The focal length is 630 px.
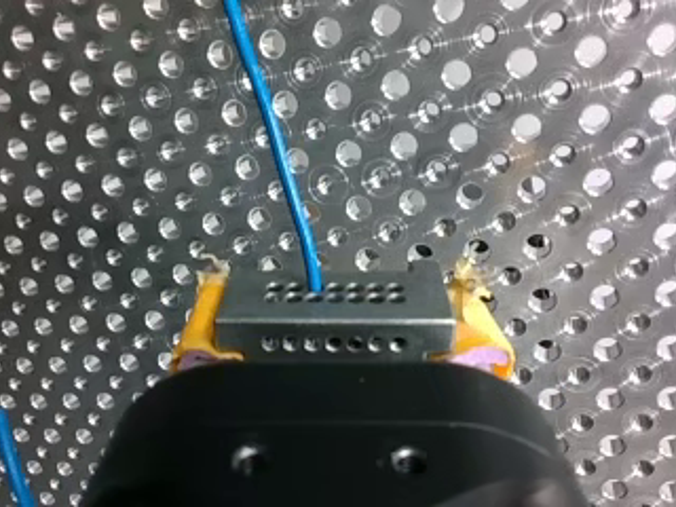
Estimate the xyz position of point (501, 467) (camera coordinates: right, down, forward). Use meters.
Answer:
(0.019, 0.024, 0.072)

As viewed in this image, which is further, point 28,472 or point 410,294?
point 28,472

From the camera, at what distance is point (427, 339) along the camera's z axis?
11.9 centimetres

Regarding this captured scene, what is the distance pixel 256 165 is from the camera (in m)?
0.234

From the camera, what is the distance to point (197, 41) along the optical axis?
223 millimetres

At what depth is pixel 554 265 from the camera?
21.6cm

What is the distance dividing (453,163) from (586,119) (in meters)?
0.043

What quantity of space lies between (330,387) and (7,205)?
241 millimetres

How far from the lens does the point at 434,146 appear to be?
21.3 centimetres

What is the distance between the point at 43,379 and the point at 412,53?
23.3 centimetres

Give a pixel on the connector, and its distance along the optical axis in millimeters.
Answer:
(326,309), 122 millimeters

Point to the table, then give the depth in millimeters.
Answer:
(573, 159), 203 millimeters

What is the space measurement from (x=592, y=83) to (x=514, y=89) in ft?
0.074

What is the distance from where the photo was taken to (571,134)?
0.200m

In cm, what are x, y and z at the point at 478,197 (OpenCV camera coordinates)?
(4.8, -1.9, 21.5)

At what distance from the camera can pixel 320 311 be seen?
0.121m

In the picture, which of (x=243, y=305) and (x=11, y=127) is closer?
(x=243, y=305)

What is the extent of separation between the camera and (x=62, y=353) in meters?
0.297

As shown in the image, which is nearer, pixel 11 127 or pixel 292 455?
pixel 292 455
